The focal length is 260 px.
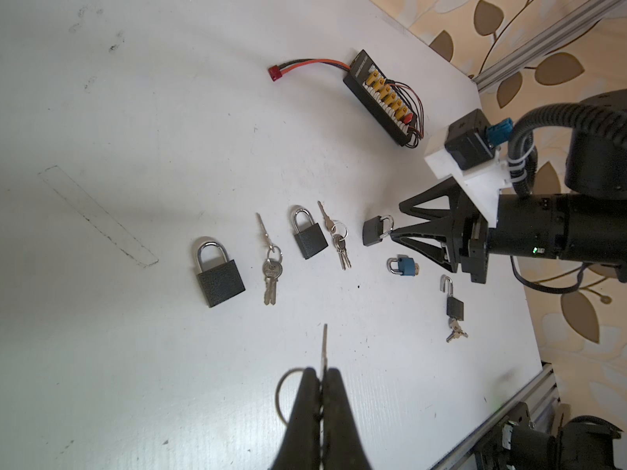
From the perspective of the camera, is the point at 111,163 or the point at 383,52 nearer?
the point at 111,163

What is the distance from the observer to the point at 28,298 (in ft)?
0.560

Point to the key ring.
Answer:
(282, 393)

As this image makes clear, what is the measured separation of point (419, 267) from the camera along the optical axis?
0.400 meters

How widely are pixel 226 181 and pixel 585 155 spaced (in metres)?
0.294

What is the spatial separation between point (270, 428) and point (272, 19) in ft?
1.412

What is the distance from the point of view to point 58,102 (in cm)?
20.0

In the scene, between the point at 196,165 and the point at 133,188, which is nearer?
the point at 133,188

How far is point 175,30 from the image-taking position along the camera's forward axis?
10.26 inches

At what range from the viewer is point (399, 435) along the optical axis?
0.311 metres

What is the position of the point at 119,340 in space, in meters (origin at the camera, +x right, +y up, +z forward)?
(-0.136, -0.070, 0.190)

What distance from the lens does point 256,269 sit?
0.840 feet

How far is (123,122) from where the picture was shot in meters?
0.220

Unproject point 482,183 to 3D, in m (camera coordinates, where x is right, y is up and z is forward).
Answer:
(0.147, 0.041, 0.220)

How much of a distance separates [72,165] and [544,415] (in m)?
0.844

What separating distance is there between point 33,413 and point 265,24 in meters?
0.397

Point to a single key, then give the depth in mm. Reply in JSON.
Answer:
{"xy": [325, 346], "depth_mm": 277}

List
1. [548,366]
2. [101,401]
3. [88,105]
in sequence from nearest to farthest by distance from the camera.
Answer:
1. [101,401]
2. [88,105]
3. [548,366]

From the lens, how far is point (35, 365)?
0.166 meters
